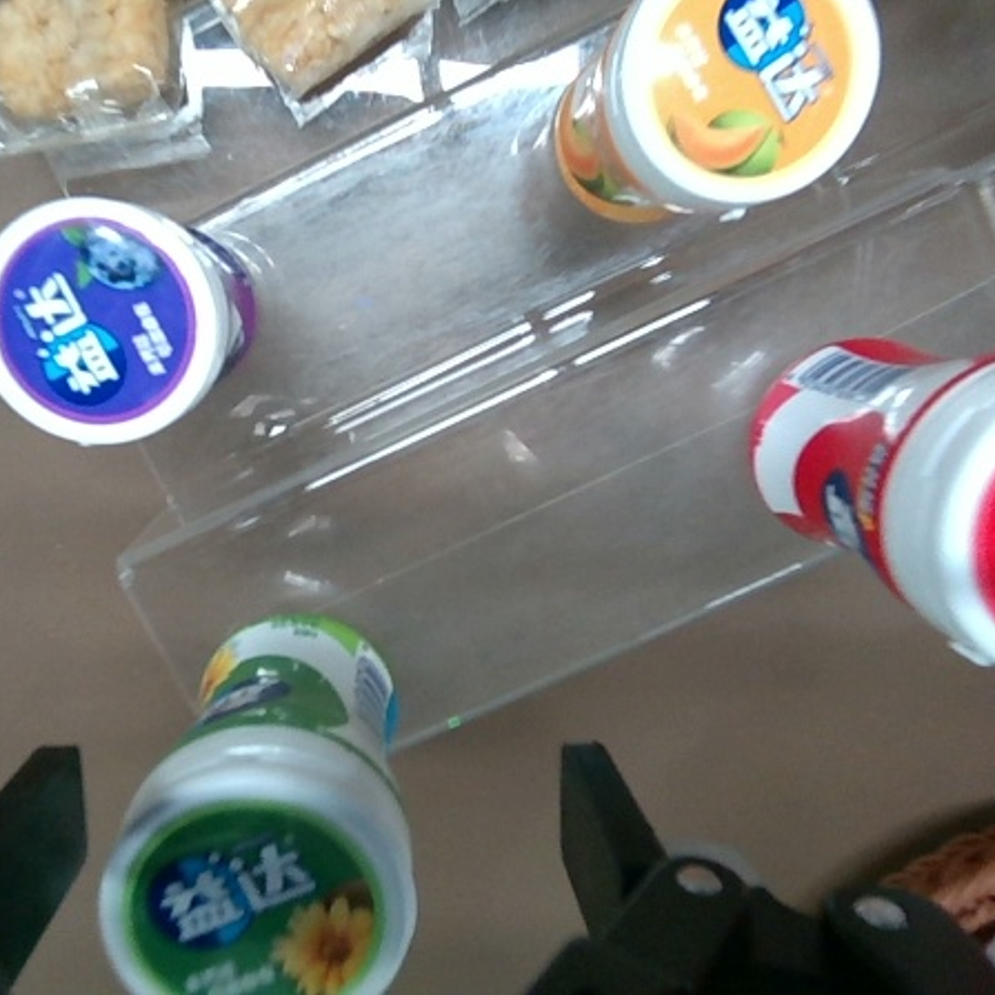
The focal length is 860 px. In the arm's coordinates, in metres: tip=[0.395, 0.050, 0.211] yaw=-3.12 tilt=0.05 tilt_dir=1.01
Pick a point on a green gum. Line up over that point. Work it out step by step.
Green gum: at (258, 862)
Spot straight below the gripper: (329, 757)
Offset right in the picture ≈ -0.011 m
Offset up in the picture ≈ -0.012 m
Picture right, in the arm's axes = (cos(yaw), sin(yaw)) = (cos(-3.12), sin(-3.12)) = (-1.000, -0.022)
Picture up, in the arm's axes = (-sin(yaw), cos(yaw)) = (0.022, -1.000)
Move = offset right * picture right + offset up * picture up = -0.011 * (-1.000, -0.022) + (-0.012) * (0.022, -1.000) = (0.011, 0.012) m
Target = tip + move = (0.395, 0.050) + (0.011, 0.012) = (0.406, 0.062) m
Length of the move = sqrt(0.011^2 + 0.012^2) = 0.016 m
Lined up already (within 0.02 m)? 0.016 < 0.02, so yes
